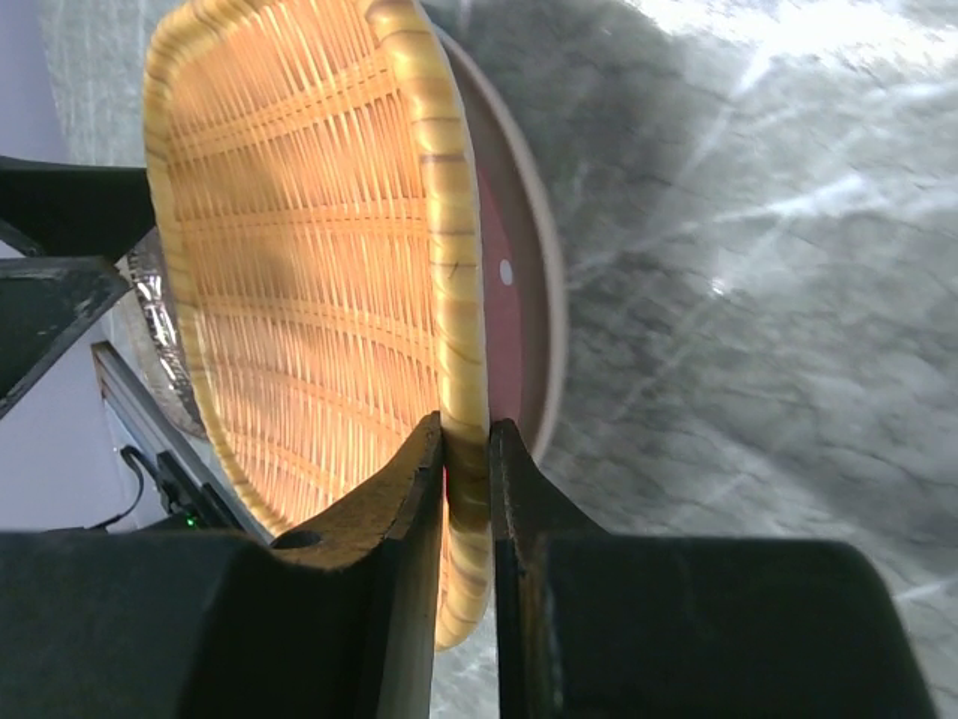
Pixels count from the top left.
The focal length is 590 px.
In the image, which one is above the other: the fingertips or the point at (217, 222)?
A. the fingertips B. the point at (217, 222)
B.
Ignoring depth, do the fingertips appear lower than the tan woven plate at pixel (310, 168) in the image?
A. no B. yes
B.
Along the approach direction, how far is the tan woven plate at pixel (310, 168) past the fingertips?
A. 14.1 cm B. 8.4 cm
B.
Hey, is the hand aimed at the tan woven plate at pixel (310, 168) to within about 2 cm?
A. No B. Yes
A.
